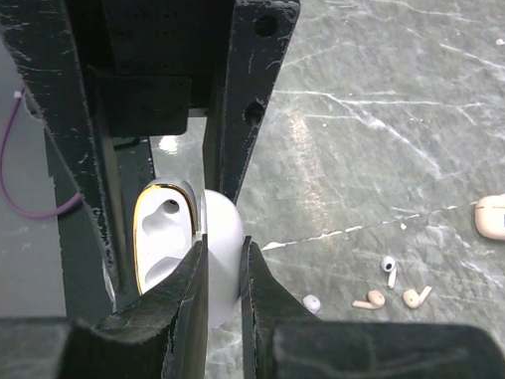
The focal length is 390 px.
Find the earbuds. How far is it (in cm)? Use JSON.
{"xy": [370, 302], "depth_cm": 39.5}
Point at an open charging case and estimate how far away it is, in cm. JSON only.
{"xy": [163, 240], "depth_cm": 14.6}
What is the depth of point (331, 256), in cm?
41.4
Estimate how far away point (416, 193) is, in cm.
42.2
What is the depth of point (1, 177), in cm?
46.8
